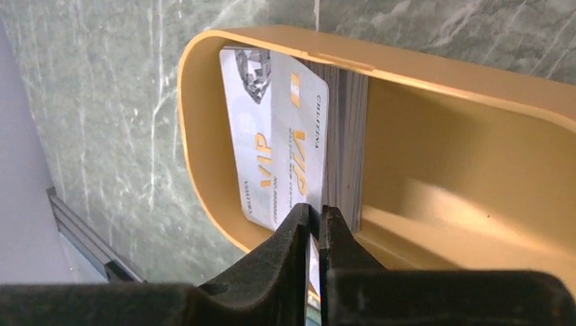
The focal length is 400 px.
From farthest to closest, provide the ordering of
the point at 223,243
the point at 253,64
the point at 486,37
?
the point at 223,243
the point at 253,64
the point at 486,37

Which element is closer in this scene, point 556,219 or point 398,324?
point 398,324

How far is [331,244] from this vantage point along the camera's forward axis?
10.2 cm

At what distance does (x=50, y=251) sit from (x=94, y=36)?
0.46m

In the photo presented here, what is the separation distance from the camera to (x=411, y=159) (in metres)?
0.16

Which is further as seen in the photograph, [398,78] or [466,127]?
[466,127]

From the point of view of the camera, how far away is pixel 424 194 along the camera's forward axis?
15.9 cm

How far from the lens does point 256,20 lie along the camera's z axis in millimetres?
204

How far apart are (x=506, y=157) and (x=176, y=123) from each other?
0.751 ft

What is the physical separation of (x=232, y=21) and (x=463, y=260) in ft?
0.54

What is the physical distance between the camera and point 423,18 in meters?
0.14

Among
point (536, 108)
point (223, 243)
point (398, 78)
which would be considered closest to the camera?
point (536, 108)

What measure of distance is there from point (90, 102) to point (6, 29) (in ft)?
0.72

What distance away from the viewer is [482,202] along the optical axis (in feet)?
0.46

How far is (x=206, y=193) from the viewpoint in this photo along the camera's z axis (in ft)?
0.69

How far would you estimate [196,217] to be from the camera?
0.33 metres

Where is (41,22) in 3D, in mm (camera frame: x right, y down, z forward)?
(-243, -140, 428)

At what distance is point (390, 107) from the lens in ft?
0.52

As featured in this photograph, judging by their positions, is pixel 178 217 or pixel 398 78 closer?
pixel 398 78

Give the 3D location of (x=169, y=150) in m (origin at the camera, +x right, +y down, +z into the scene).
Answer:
(-0.090, -0.009, 0.321)

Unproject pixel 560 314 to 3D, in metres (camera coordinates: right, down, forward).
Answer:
(0.022, 0.012, 0.030)

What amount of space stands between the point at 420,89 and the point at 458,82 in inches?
1.82
